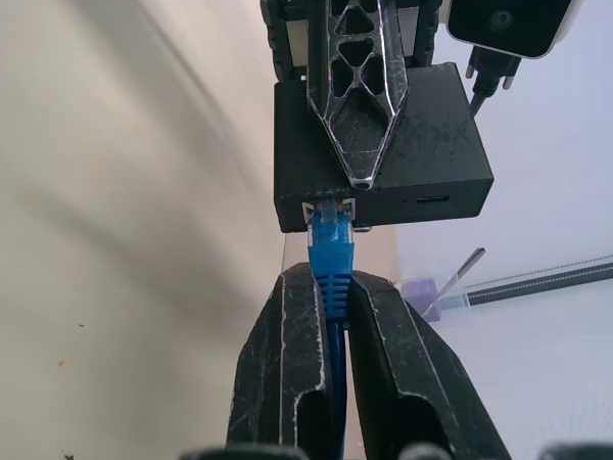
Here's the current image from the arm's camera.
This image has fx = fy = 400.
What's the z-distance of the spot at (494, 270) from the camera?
83.0 cm
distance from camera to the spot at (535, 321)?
74.6 cm
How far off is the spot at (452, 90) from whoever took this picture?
11.6 cm
